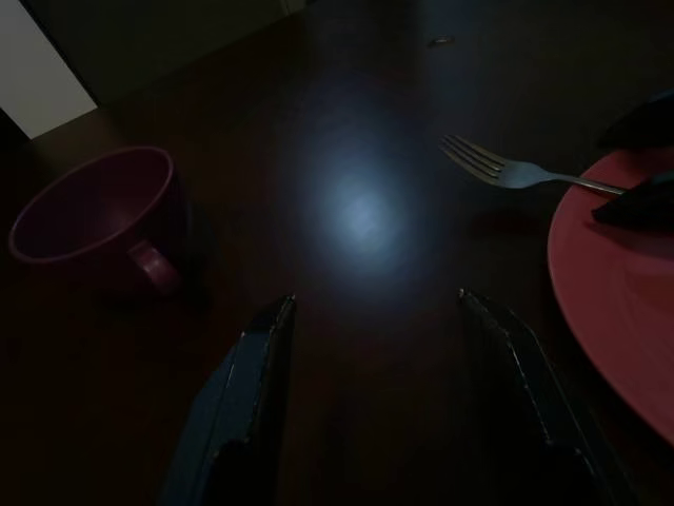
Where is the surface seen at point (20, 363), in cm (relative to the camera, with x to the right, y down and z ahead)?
(-19.0, 6.7, 25.1)

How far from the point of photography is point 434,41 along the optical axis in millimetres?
420

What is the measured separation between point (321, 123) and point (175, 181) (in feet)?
0.52

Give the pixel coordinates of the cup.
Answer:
(96, 210)

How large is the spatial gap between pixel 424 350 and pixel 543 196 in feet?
0.38

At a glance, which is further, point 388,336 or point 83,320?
point 83,320

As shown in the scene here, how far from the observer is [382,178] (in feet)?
0.95

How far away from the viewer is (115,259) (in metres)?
0.22

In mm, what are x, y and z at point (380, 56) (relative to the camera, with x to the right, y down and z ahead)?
(38, -192, 428)

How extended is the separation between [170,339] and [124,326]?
0.04 meters

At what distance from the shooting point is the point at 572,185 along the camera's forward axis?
22.2 cm

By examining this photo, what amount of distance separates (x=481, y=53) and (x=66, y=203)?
34.9 cm

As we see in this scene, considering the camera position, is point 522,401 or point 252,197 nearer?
point 522,401

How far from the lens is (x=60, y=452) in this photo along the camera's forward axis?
0.673ft

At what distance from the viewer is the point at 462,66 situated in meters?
0.37

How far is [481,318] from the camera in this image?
0.10m

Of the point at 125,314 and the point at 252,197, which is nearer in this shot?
the point at 125,314

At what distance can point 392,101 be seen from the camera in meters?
0.36
